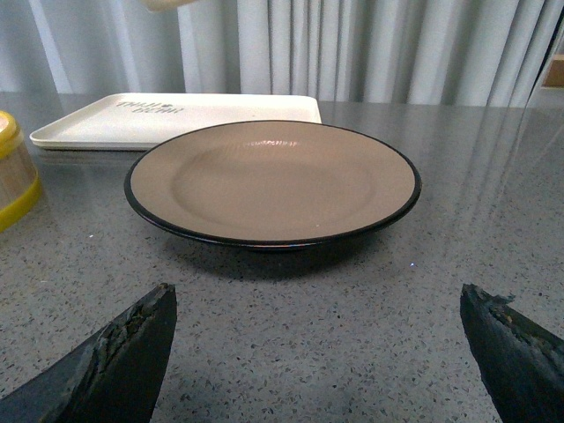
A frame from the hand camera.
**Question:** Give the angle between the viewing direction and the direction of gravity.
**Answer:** About 60 deg.

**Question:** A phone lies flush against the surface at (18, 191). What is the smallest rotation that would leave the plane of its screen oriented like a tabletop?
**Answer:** About 86 deg.

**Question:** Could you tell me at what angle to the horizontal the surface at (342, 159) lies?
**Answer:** About 35 deg.

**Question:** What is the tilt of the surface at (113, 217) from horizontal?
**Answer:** About 0 deg.

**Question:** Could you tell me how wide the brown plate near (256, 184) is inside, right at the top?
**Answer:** About 202 mm.

